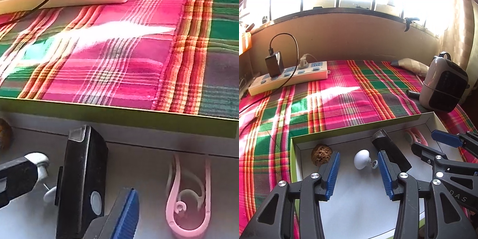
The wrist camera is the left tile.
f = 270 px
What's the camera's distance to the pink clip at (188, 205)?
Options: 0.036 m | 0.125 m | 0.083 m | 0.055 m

0.125 m

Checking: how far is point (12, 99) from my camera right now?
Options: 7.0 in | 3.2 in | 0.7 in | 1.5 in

7.0 in

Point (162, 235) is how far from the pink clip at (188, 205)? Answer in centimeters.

2.3 cm

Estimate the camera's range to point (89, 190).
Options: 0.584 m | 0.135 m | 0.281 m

0.135 m

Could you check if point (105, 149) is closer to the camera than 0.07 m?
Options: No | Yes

No

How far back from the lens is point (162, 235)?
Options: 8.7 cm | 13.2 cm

13.2 cm

